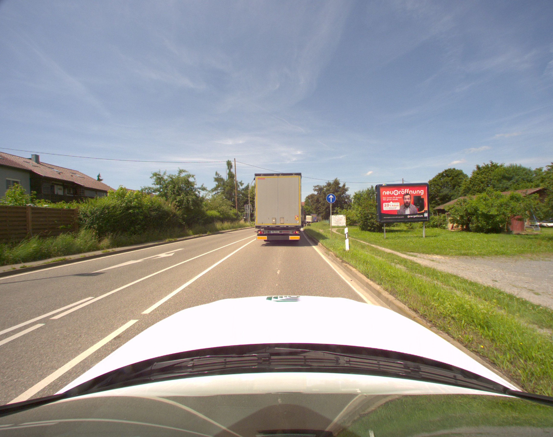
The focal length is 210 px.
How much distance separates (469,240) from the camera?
1289 cm

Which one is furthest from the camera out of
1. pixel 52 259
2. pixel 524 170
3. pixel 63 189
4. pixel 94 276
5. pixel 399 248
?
pixel 524 170

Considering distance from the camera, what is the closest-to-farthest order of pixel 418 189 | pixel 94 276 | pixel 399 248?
pixel 94 276 → pixel 399 248 → pixel 418 189

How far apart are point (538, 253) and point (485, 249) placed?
5.67 feet

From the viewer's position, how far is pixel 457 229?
847 inches

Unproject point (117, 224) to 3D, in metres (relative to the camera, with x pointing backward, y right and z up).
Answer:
(-11.69, -9.21, -0.38)

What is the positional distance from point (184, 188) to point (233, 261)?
16177mm

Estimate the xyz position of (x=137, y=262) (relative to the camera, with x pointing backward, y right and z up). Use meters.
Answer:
(-7.36, -5.07, -1.59)

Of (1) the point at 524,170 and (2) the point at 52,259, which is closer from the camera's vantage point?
(2) the point at 52,259

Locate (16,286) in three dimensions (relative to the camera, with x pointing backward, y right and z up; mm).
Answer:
(-4862, -6192, -1612)

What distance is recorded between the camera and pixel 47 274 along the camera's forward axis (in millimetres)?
5986

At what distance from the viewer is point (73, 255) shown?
27.6ft

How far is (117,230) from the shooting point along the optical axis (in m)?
11.9

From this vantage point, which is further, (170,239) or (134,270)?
(170,239)

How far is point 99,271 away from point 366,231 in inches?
829

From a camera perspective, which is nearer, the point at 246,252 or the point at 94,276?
the point at 94,276

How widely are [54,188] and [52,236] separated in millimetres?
26578

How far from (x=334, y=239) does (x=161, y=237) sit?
1193 cm

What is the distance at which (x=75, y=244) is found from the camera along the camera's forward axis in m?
9.05

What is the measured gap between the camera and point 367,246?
479 inches

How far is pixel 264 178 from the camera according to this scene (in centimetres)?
1145

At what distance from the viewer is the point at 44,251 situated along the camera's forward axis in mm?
7862

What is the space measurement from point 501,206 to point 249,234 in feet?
68.0
